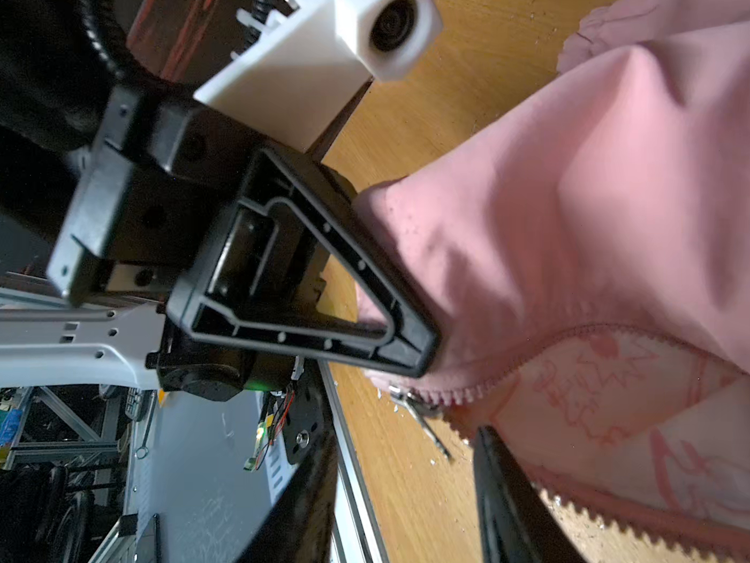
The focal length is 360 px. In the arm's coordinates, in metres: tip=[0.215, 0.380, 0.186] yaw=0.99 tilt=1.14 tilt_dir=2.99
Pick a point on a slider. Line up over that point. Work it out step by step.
Slider: pixel (401, 396)
Where the gripper would land: (395, 448)
Error right in the image: about -0.007 m
Error up in the image: about 0.014 m
Image right, in the arm's axes = (cos(yaw), sin(yaw)) = (cos(0.99), sin(0.99)) = (0.549, 0.836)
Image up, in the arm's axes = (-sin(yaw), cos(yaw)) = (-0.836, 0.549)
Move = error right * image right + error up * image up = -0.007 * (0.549, 0.836) + 0.014 * (-0.836, 0.549) = (-0.016, 0.002) m
New position = tip + move = (0.215, 0.380) + (-0.016, 0.002) = (0.199, 0.382) m
Distance to move = sqrt((-0.016)^2 + 0.002^2) = 0.016 m
Already lined up (within 0.02 m)? 0.016 < 0.02, so yes
